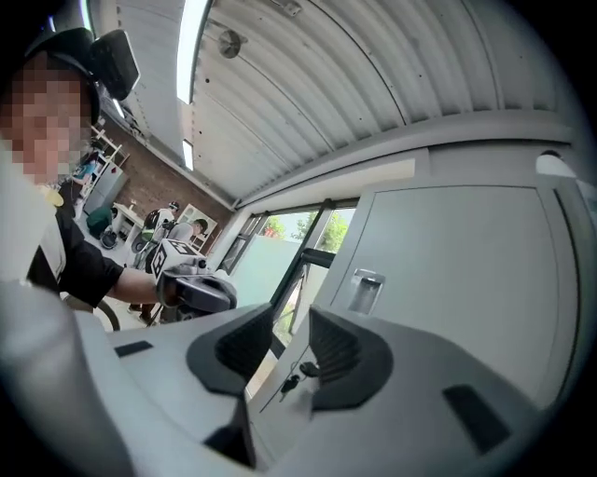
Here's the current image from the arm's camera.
Which is closer to the camera if you compare the surface at column 298, row 118 and the handle at pixel column 367, row 288?
Options: the surface at column 298, row 118 | the handle at pixel column 367, row 288
the handle at pixel column 367, row 288

depth of the surface at column 232, row 145
Options: 301 centimetres | 196 centimetres
196 centimetres

quick check: the surface at column 191, row 147 or the surface at column 340, row 134 closer to cam?
Options: the surface at column 191, row 147 | the surface at column 340, row 134
the surface at column 340, row 134

Estimate the distance between the camera and the surface at column 304, row 240.
Options: 147 centimetres | 91 centimetres | 56 centimetres
147 centimetres

